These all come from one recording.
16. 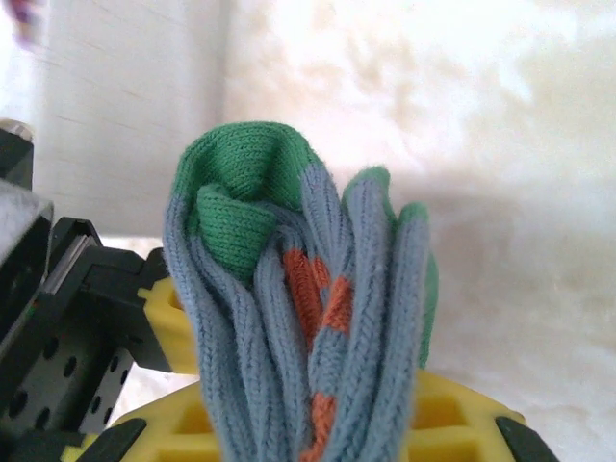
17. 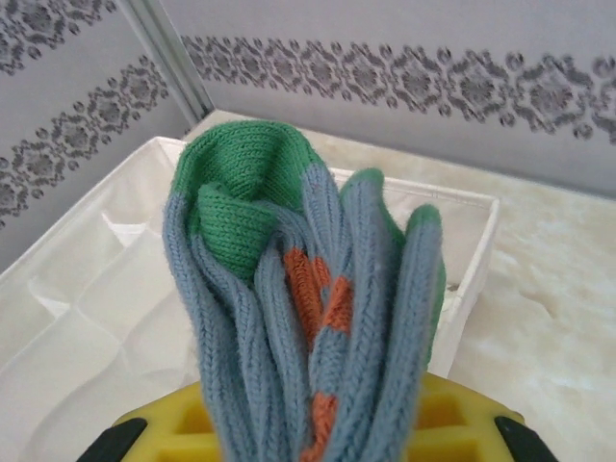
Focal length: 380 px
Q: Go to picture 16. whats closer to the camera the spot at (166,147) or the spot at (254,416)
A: The spot at (254,416).
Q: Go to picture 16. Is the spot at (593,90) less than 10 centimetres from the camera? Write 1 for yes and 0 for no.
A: 0
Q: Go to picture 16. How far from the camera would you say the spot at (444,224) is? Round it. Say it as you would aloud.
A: Sixteen centimetres.
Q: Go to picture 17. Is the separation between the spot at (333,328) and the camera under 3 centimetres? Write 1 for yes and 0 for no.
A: 0
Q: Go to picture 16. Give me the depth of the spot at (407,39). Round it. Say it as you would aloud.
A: Eighteen centimetres.
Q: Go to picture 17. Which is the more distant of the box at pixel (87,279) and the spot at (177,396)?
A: The box at pixel (87,279).
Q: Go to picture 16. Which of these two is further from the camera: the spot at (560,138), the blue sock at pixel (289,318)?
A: The spot at (560,138).
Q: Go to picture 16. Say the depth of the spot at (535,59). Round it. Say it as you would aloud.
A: Fifteen centimetres.
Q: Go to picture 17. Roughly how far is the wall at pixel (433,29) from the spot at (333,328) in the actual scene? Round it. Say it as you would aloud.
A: Thirty-four centimetres.
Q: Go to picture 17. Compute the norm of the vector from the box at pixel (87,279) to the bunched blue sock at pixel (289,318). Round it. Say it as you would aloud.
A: Thirty-nine centimetres.
